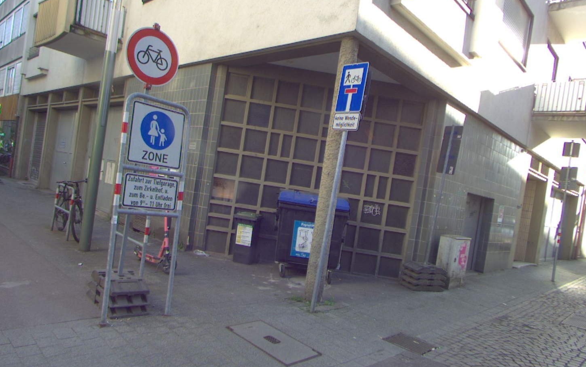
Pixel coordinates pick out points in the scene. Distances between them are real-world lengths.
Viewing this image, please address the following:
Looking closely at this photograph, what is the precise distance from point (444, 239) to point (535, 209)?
8984mm

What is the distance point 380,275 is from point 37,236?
21.5ft

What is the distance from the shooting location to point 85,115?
509 inches

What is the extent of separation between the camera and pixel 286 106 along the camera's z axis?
25.8 feet

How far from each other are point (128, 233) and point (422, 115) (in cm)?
675

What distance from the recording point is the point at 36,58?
52.8 ft

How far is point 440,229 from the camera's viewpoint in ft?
27.3

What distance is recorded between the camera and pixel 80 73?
12745mm

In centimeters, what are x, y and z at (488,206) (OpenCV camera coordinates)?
(516, 59, 1075)

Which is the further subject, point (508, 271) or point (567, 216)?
point (567, 216)

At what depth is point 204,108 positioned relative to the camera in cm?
783

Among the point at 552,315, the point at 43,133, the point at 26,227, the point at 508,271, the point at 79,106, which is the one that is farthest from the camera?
the point at 43,133

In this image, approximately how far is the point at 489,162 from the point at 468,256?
2.79 m

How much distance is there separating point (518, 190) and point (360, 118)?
9087 millimetres

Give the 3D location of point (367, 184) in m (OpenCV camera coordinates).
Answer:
(1.48, 0.02, 7.96)

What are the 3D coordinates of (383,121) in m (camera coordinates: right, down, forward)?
(1.77, -1.16, 7.92)

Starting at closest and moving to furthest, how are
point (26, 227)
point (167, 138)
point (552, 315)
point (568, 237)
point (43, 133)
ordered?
point (167, 138)
point (552, 315)
point (26, 227)
point (43, 133)
point (568, 237)

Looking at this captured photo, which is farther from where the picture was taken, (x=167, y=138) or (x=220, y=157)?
(x=220, y=157)

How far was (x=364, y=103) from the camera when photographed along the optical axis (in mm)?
5131

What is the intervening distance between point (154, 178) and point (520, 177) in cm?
1138

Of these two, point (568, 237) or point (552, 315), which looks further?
point (568, 237)

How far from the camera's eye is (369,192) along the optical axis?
800 cm

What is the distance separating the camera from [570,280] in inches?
495
